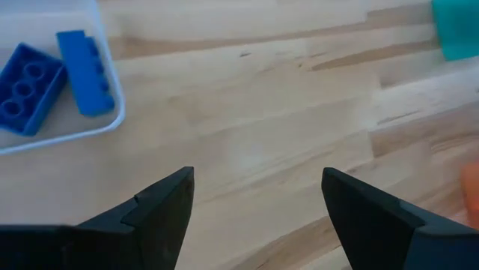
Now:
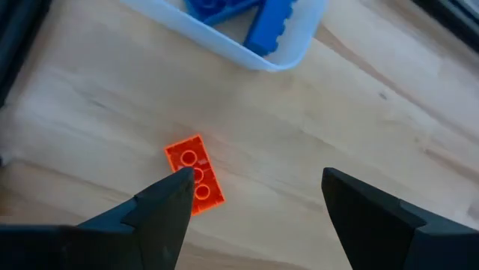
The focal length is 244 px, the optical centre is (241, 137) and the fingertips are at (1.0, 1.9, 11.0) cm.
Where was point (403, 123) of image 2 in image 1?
[278, 62]
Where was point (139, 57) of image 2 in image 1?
out of view
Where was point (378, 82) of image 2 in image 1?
[232, 47]
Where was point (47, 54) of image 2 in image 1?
out of view
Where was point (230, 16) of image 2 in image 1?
[51, 101]
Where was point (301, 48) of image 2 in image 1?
[117, 87]
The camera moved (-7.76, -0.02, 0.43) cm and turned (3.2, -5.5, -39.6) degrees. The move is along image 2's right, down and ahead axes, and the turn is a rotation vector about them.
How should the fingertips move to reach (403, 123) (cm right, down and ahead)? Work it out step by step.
In image 1: (278, 62)
Lens distortion: small
Without the rotation = (278, 62) rotated by (-3.2, 5.5, 39.6) degrees = (336, 123)
Parallax in x = 336 − 403 = -67 px
Pixels from centre = 336 − 241 = 95 px
Depth = (focal length × move right − pixels from centre × move ahead) ÷ parallax = (244 × (-7.76) − 95 × 0.43) ÷ (-67) = (-1893.44 − 40.85) ÷ (-67) = -1934.29 ÷ (-67) = 28.9 cm
Right of the camera ≈ 19.6 cm
Down from the camera ≈ -1.6 cm
From the fingertips = (right, down, depth) − fingertips = (19.6, -1.6, 28.9) − (1.0, 1.9, 11.0) = (18.6, -3.5, 17.9) cm
Is that point where the fingertips would close? no
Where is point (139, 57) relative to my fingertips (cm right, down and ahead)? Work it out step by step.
In image 1: out of view, so can't triangulate
Depth by eye ≈ 20.2 cm
Right of the camera = (x − centre x) × depth ÷ focal length = (139 − 241) × 20.2 ÷ 244 = -8.4 cm
Down from the camera = (y − centre y) × depth ÷ focal length = (57 − 137) × 20.2 ÷ 244 = -6.6 cm
From the fingertips = (right, down, depth) − fingertips = (-8.4, -6.6, 20.2) − (1.0, 1.9, 11.0) = (-9.4, -8.5, 9.2) cm
Is that point where the fingertips would close? no
